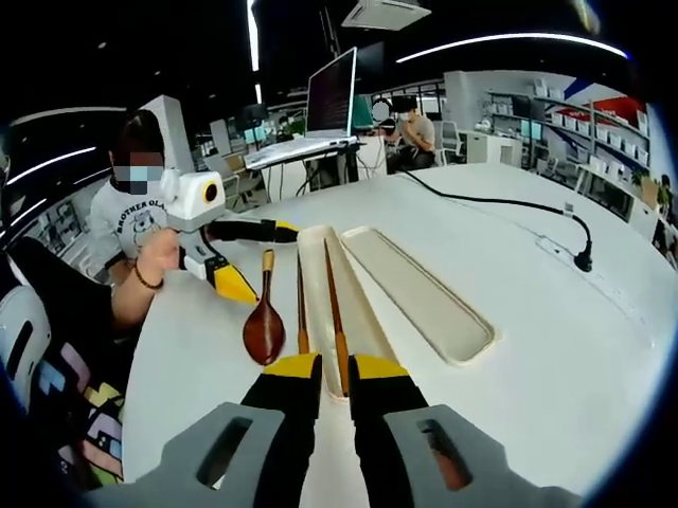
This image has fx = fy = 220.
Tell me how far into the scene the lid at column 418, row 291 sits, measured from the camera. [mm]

216 mm

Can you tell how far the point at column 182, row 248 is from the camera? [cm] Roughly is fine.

21 cm

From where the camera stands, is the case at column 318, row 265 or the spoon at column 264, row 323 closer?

the spoon

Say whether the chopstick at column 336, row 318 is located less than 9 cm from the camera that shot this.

no

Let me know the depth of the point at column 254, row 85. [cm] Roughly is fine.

404 cm

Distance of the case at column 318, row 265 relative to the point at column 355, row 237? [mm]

81 mm

